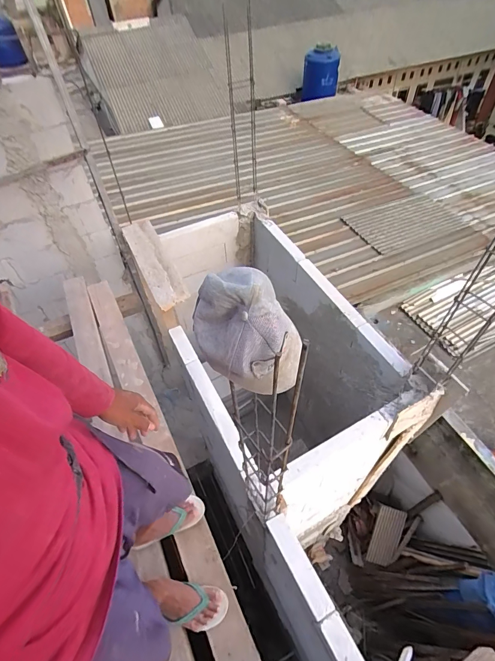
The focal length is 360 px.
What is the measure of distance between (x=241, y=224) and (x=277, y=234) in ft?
1.149

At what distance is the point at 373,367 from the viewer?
1976 millimetres

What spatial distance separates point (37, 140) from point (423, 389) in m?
2.162

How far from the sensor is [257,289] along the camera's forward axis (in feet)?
1.775

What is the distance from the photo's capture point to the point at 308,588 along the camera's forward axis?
48.93 inches

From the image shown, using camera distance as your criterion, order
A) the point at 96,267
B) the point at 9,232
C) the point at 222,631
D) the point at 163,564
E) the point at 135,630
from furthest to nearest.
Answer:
1. the point at 96,267
2. the point at 9,232
3. the point at 163,564
4. the point at 222,631
5. the point at 135,630

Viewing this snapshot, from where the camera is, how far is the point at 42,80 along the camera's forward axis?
1.589 metres

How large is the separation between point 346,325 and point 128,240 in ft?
4.456

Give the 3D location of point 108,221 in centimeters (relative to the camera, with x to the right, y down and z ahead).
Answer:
(-87.6, -68.8, 225.7)

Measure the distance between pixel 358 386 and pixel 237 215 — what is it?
56.92 inches

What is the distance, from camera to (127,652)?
0.550 metres

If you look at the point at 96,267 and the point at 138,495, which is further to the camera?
the point at 96,267

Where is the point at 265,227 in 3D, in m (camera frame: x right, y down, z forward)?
(0.121, -0.707, 2.454)

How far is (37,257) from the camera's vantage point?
214.8 centimetres

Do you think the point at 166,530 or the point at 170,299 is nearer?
the point at 166,530

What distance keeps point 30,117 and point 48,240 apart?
0.652m

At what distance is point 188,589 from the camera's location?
3.527ft

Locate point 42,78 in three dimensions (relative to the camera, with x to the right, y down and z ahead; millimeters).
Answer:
(-901, -1106, 1575)

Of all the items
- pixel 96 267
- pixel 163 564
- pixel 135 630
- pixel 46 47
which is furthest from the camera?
pixel 96 267

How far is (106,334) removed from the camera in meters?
1.777

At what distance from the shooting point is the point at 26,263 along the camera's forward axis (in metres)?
2.097

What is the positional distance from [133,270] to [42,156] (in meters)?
0.898

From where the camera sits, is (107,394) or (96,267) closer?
(107,394)
